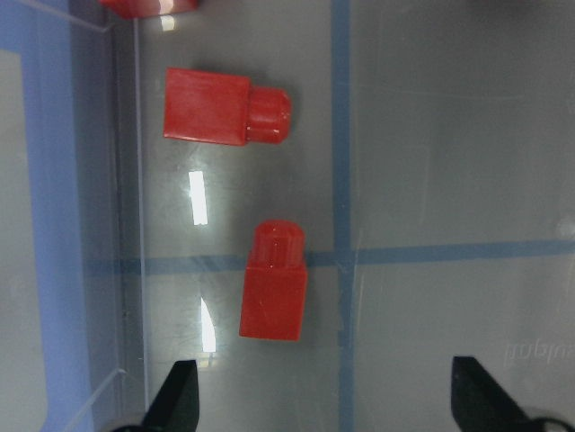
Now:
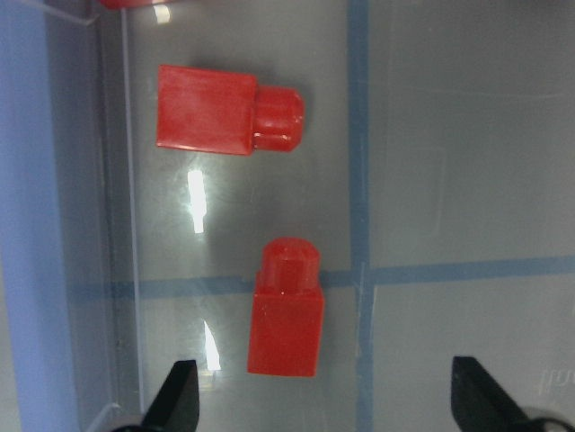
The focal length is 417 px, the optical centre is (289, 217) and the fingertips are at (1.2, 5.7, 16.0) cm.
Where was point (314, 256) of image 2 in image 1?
[300, 235]
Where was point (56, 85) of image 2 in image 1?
[77, 85]
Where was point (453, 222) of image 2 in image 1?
[427, 209]
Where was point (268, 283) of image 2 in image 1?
[258, 258]
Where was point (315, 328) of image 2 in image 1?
[299, 297]
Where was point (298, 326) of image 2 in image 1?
[284, 296]
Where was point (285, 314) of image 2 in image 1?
[273, 285]
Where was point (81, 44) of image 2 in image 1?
[98, 49]
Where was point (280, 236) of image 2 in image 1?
[270, 218]
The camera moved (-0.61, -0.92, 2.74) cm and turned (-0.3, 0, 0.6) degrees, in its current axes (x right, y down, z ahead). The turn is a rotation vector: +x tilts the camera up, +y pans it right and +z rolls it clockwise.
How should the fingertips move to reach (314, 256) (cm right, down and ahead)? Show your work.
Same point in image 1: (300, 235)
Lens distortion: small
With the camera's turn undone = (300, 235) rotated by (0.3, 0, -0.6) degrees = (300, 233)
Disparity in y = 233 - 256 = -23 px
Pixels from centre = 233 - 217 = 16 px
Depth = (focal length · move down - pixels from centre · move ahead) / disparity = (417 · (-0.92) - 16 · 2.74) / (-23) = (-383.64 - 43.84) / (-23) = -427.48 / (-23) = 18.6 cm
Right of the camera = (x - centre x) · depth / focal length = (314 - 289) · 18.6 / 417 = 1.1 cm
Down from the camera = (y - centre y) · depth / focal length = (256 - 217) · 18.6 / 417 = 1.7 cm
Offset = (right, down, depth) - fingertips = (1.1, 1.7, 18.6) - (1.2, 5.7, 16.0) = (-0.1, -4.0, 2.6) cm
Would the fingertips close on that exact spot? no
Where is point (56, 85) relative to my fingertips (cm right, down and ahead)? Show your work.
Same point in image 1: (77, 85)
Lens distortion: small
With the camera's turn undone = (77, 85) rotated by (0.3, 0, -0.6) degrees = (75, 85)
Disparity in x = 75 - 56 = 19 px
Pixels from centre = 75 - 289 = -214 px
Depth = (focal length · move right - pixels from centre · move ahead) / disparity = (417 · (-0.61) - (-214) · 2.74) / 19 = (-254.37 - (-586.36)) / 19 = 331.99 / 19 = 17.5 cm
Right of the camera = (x - centre x) · depth / focal length = (56 - 289) · 17.5 / 417 = -9.8 cm
Down from the camera = (y - centre y) · depth / focal length = (85 - 217) · 17.5 / 417 = -5.5 cm
Offset = (right, down, depth) - fingertips = (-9.8, -5.5, 17.5) - (1.2, 5.7, 16.0) = (-11.0, -11.2, 1.5) cm
Would the fingertips close on that exact spot? no
